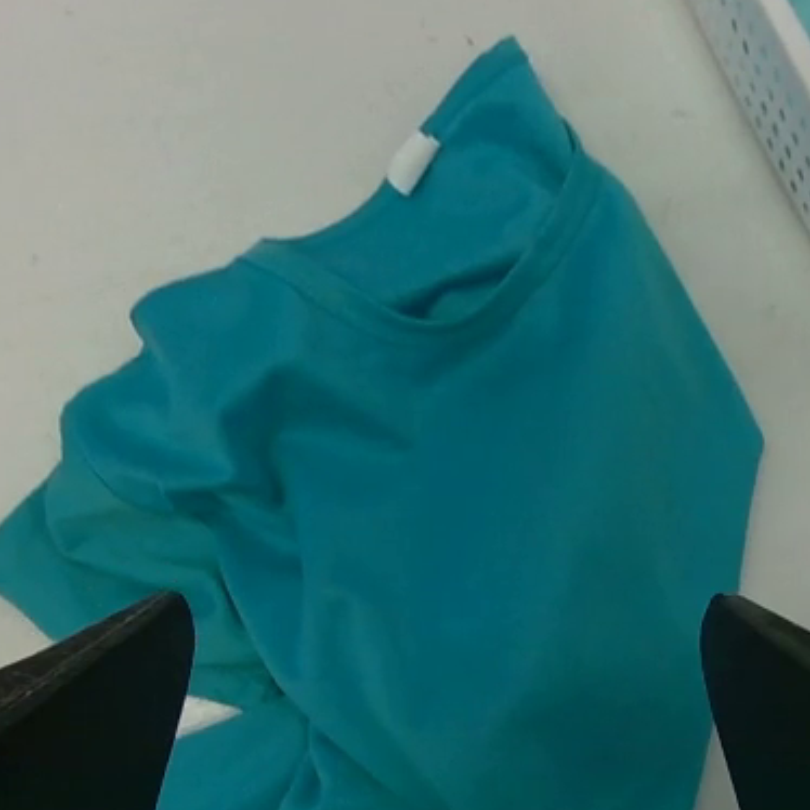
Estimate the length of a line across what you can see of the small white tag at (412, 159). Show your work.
Actual size ~ 2.5 cm
Edge pixels: (396, 187), (427, 135)
Apparent size = sqrt((427 - 396)**2 + (187 - 135)**2) = 61 px
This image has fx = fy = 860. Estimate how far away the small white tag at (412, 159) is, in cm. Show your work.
Depth = focal length * actual size / apparent size = 860 * 2.5 / 61 = 35.2 cm
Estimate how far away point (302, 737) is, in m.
0.326
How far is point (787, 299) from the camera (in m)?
0.368
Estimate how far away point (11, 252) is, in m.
0.389
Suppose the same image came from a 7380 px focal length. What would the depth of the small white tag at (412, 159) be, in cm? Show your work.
Depth = focal length * actual size / apparent size = 7380 * 2.5 / 61 = 302.5 cm
